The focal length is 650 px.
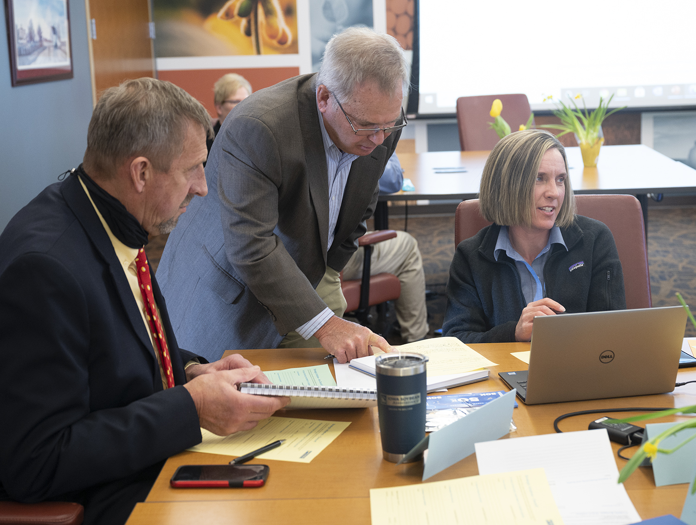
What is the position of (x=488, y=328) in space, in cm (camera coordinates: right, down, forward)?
(39, 18, 178)

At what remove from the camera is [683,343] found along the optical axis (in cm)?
154

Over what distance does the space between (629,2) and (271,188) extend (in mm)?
5152

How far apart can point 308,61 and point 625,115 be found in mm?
2860

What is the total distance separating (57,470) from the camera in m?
0.93

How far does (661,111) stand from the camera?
5691 millimetres

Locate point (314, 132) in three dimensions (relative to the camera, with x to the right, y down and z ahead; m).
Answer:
(-0.08, -0.33, 1.63)

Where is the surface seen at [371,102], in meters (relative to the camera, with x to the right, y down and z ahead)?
(0.05, -0.36, 1.45)

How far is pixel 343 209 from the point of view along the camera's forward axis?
6.04 ft

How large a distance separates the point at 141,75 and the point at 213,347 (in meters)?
4.03

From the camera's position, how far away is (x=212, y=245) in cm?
173

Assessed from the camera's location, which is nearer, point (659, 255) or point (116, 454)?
point (116, 454)

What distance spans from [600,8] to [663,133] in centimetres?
125

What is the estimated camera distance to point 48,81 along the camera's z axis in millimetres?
3400

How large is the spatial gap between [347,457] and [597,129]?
9.82 feet

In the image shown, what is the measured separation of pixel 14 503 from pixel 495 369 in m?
0.92

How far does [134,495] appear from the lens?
1034 millimetres

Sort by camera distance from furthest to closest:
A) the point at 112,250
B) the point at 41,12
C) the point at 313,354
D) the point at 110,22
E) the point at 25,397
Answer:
the point at 110,22, the point at 41,12, the point at 313,354, the point at 112,250, the point at 25,397

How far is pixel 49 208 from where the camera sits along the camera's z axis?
3.60 ft

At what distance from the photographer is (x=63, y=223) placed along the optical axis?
107 centimetres

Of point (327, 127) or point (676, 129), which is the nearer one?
point (327, 127)

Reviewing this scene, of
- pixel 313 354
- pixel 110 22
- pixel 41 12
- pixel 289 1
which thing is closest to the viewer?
pixel 313 354

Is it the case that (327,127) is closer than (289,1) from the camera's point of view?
Yes
